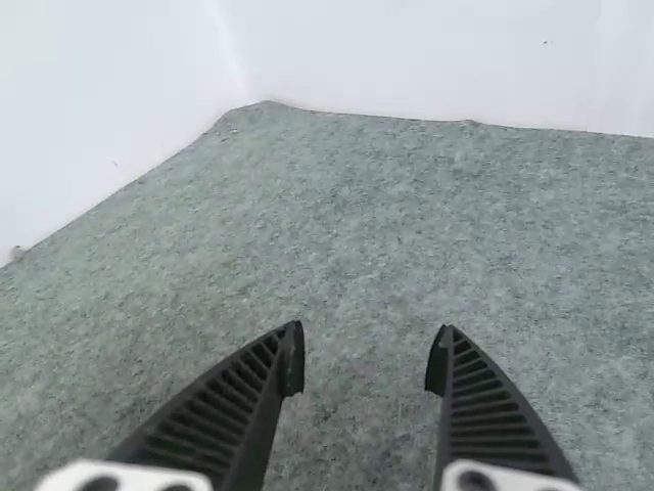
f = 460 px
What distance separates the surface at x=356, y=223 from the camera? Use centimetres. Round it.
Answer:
approximately 29 cm
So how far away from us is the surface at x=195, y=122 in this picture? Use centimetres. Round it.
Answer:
approximately 48 cm
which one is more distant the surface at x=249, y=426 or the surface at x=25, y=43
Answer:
the surface at x=25, y=43
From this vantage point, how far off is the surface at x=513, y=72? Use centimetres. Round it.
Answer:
approximately 32 cm
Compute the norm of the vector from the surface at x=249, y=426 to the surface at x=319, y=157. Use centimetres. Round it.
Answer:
approximately 29 cm
